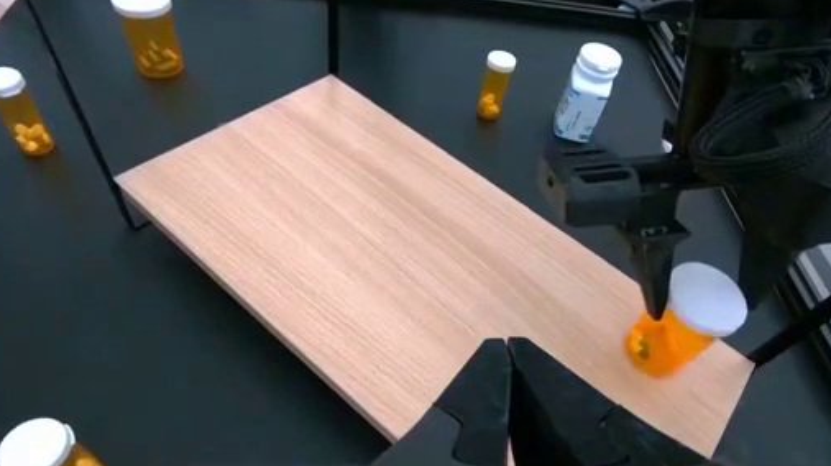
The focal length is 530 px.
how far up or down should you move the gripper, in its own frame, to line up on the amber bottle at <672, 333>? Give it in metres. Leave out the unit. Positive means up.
-0.082

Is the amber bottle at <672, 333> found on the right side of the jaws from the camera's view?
yep

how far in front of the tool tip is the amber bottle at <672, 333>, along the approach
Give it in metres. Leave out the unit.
0.166

